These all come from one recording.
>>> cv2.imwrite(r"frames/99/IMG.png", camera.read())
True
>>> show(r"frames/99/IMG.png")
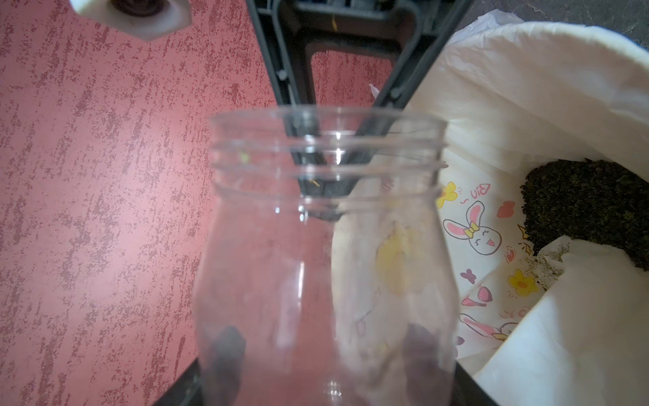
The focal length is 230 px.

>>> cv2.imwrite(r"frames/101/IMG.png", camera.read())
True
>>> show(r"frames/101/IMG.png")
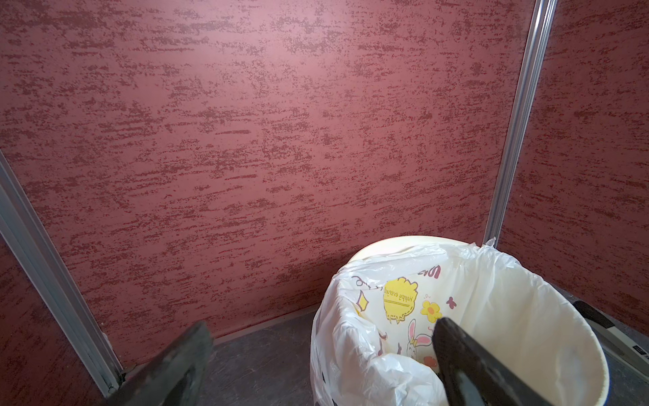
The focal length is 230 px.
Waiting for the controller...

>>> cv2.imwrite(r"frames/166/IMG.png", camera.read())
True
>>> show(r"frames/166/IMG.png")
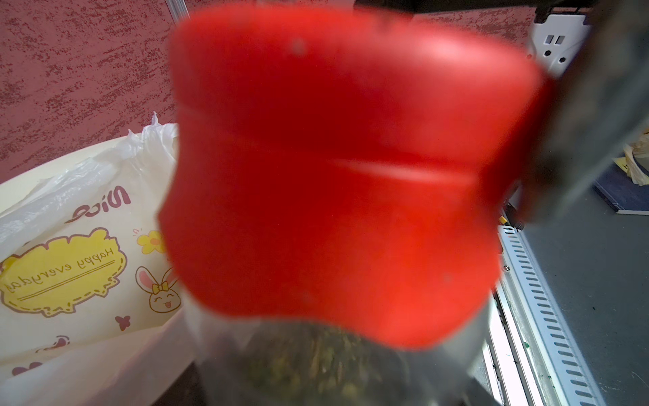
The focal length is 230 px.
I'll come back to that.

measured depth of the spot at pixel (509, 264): 432 millimeters
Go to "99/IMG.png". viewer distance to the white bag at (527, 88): 156 millimeters
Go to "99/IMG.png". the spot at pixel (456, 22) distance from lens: 57 millimeters
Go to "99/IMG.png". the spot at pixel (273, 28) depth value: 68 millimeters
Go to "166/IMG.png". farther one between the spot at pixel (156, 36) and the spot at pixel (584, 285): the spot at pixel (156, 36)
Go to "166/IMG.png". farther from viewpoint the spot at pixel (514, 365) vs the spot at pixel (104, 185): the spot at pixel (514, 365)
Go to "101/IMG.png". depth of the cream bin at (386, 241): 384 millimeters
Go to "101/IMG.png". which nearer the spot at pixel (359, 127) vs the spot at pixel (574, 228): the spot at pixel (359, 127)
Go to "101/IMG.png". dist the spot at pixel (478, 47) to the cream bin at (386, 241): 566 millimeters
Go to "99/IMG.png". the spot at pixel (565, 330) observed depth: 140 millimeters
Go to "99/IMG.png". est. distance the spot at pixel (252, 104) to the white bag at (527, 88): 466 millimeters
